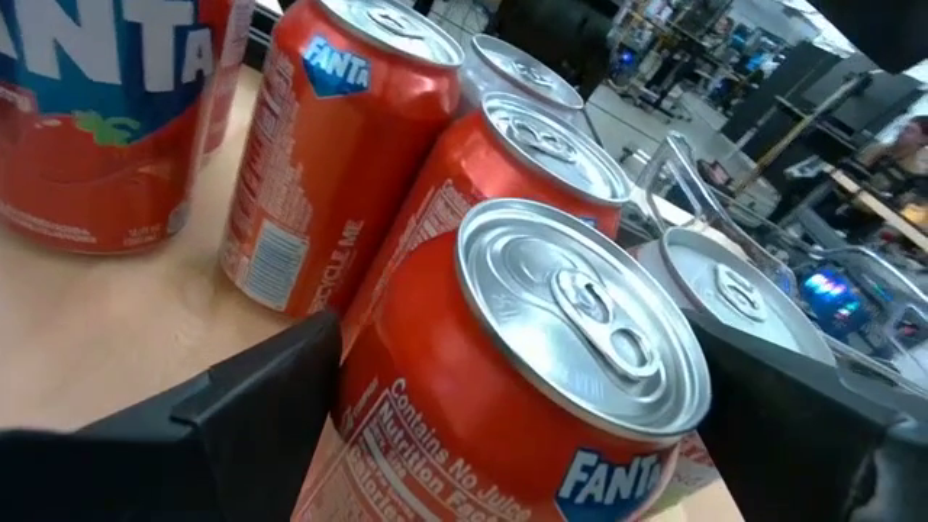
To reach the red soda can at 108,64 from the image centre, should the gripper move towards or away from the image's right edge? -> Away from.
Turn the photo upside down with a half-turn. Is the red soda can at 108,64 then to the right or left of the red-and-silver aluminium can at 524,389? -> Right.
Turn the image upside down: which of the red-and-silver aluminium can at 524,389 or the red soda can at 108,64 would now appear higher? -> The red-and-silver aluminium can.
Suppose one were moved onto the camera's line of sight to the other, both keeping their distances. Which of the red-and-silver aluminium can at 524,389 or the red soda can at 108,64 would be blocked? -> The red soda can.
